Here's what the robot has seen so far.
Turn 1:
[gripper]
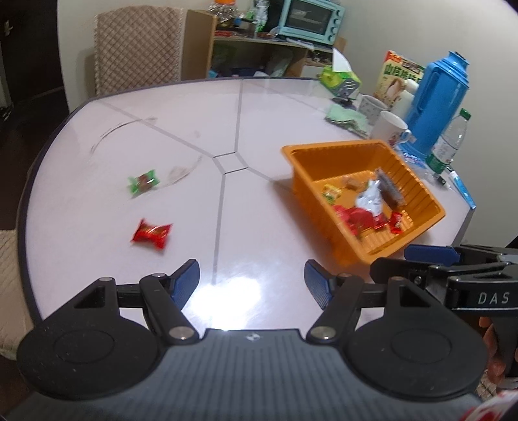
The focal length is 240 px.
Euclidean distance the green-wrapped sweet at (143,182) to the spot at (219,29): 1104 millimeters
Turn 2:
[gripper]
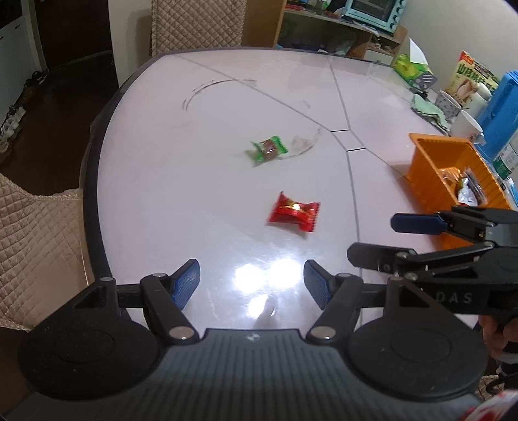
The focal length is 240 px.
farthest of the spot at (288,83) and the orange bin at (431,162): The spot at (288,83)
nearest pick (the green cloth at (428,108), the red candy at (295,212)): The red candy
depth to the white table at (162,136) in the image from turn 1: 429 millimeters
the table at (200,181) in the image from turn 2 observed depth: 268 millimeters
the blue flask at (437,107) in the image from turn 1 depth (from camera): 473 millimeters
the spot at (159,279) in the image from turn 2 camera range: 97 millimeters
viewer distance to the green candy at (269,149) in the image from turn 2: 291 millimeters
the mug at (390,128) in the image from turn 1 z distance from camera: 521 millimeters
